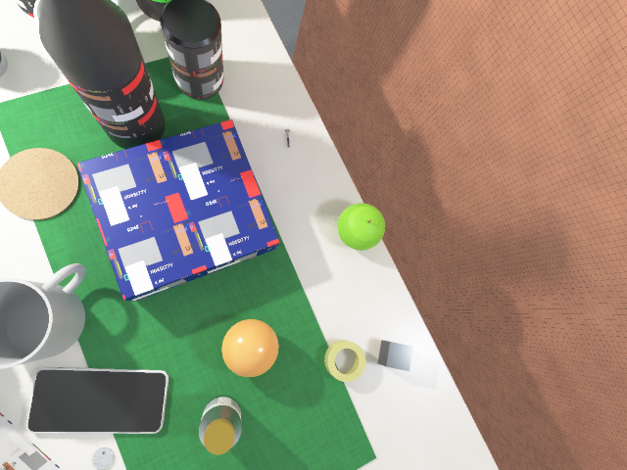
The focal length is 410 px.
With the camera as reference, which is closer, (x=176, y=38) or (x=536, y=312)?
(x=176, y=38)

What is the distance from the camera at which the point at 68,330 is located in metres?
0.444

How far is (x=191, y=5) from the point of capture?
457 millimetres

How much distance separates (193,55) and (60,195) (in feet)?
0.784

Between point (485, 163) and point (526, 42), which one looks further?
point (485, 163)

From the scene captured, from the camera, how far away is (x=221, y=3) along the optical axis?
602 mm

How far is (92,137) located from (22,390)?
0.313m

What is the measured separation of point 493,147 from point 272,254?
406 mm

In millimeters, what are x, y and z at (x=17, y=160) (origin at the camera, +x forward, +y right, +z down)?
(505, -365, -92)

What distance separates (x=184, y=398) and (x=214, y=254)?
181mm

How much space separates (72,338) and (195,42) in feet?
1.183

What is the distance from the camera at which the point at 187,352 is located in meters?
0.505

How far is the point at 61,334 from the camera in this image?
0.429 m

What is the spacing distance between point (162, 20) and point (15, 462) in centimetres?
48.6

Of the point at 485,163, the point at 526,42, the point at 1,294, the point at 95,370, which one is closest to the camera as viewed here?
the point at 1,294

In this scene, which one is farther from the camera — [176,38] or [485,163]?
[485,163]

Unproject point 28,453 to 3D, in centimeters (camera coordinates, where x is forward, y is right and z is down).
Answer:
(43.9, -30.5, 23.5)

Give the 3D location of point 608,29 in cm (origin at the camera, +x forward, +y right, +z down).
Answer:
(44.4, 32.0, -22.2)

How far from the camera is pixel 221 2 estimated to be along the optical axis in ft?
1.975

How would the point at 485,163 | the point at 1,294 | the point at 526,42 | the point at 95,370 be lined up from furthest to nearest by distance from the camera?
1. the point at 485,163
2. the point at 526,42
3. the point at 95,370
4. the point at 1,294

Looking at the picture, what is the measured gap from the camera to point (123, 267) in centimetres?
45.3

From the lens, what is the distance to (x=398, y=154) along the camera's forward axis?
94.7cm

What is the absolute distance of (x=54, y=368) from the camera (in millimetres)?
469
